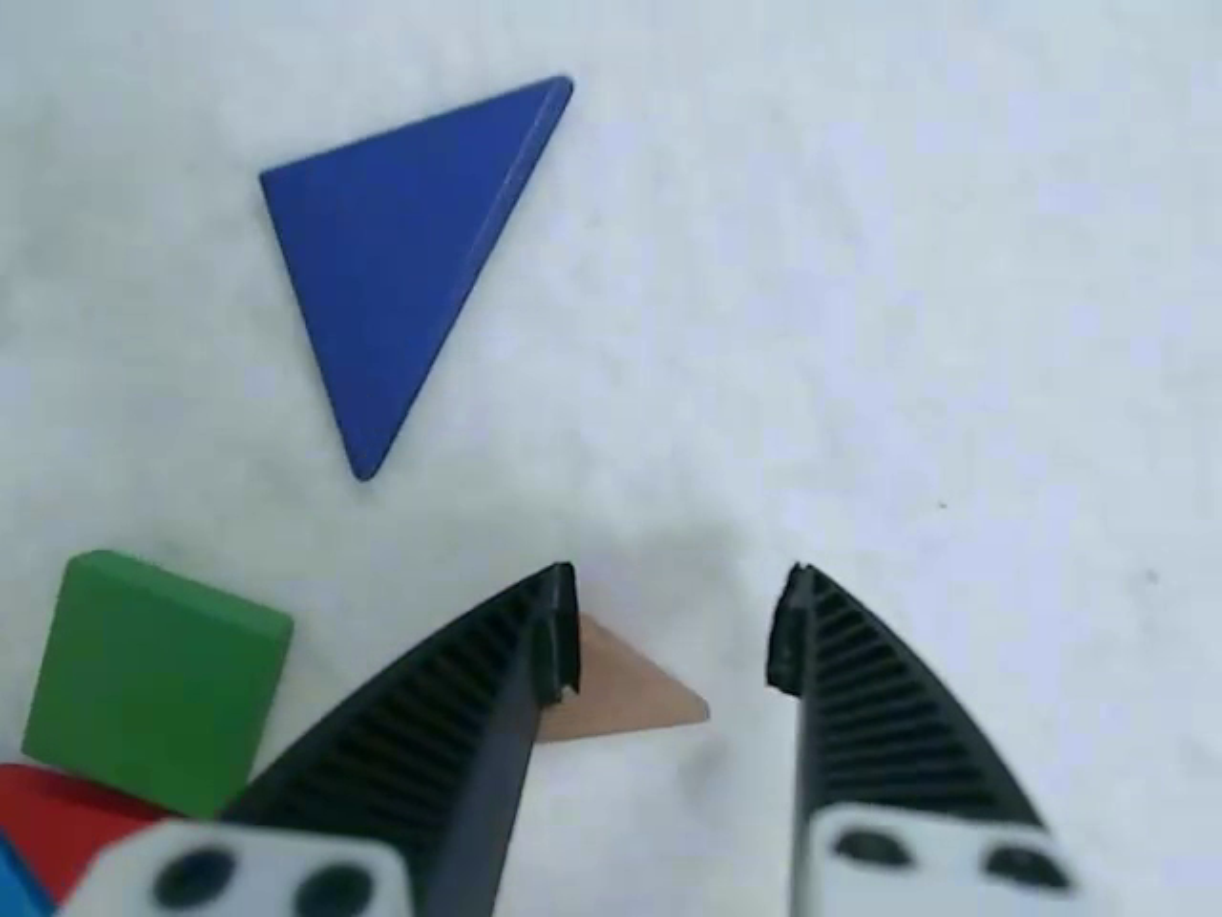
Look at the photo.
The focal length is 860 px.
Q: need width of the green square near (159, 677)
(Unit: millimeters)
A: 35 millimeters
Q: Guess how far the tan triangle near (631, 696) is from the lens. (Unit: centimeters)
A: 13.7 centimeters
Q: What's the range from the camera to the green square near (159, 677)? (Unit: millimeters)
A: 134 millimeters
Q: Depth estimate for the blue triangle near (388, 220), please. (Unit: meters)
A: 0.124 meters
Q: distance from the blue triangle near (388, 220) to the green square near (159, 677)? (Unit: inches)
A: 3.1 inches
